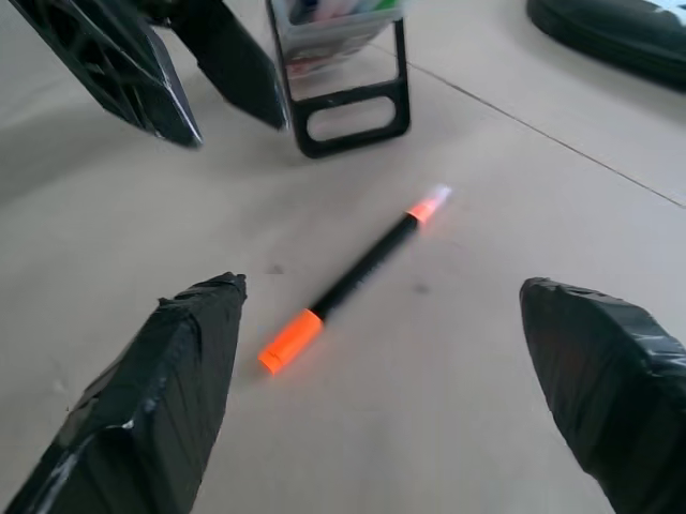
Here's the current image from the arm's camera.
Which is nearer to us in this shot, the holder at (x=334, y=35) or pixel (x=400, y=323)? Reply in plain English.
Pixel (x=400, y=323) is closer to the camera.
In this image, is pixel (x=557, y=330) over 6 cm away from the camera? Reply YES or NO.
YES
Can you tell how far pixel (x=404, y=71) is from the camera? Give it in centimeters. Reply in plain English.
Pixel (x=404, y=71) sits about 27.2 cm away.
Along the viewing direction, how far away is pixel (x=192, y=369)? Give it in centimeters. Reply in plain English.
It's about 6.8 cm away.
Which lies at the greater depth: pixel (x=148, y=96) or pixel (x=202, y=343)? Reply in plain English.
Pixel (x=148, y=96) sits farther back.
How much distance lies between the holder at (x=334, y=35) and pixel (x=557, y=330), point to point? Give it in centimeters. Reply in plain English.
That's roughly 21.3 cm.
